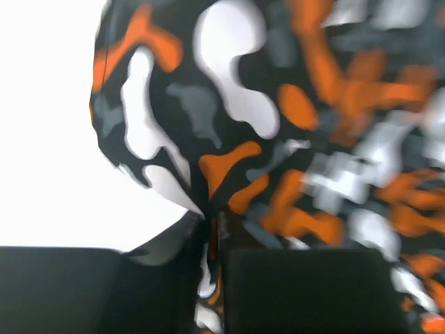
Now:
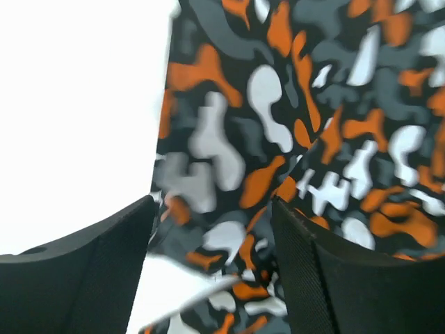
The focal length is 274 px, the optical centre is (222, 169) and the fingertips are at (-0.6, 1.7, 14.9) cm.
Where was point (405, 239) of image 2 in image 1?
[437, 239]
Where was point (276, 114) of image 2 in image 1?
[246, 74]
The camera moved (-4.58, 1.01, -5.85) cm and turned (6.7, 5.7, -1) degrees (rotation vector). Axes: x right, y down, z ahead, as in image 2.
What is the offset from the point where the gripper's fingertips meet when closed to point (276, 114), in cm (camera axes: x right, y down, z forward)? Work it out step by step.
In image 1: (246, 74)
Lens distortion: small
Without the rotation = (246, 74) rotated by (-6.7, -5.7, 1) degrees = (220, 109)
Shift in x = 220 - 276 = -56 px
Pixels from centre = 220 - 222 = -2 px
Depth = (focal length * move right - pixels from centre * move ahead) / shift = (274 * (-4.58) - (-2) * (-5.85)) / (-56) = (-1254.92 - 11.7) / (-56) = -1266.62 / (-56) = 22.6 cm
Right of the camera = (x - centre x) * depth / focal length = (276 - 222) * 22.6 / 274 = 4.5 cm
Down from the camera = (y - centre y) * depth / focal length = (114 - 169) * 22.6 / 274 = -4.5 cm
From the fingertips = (right, down, depth) - fingertips = (4.5, -4.5, 22.6) - (-0.6, 1.7, 14.9) = (5.1, -6.2, 7.7) cm
Would the fingertips close on that exact spot? no
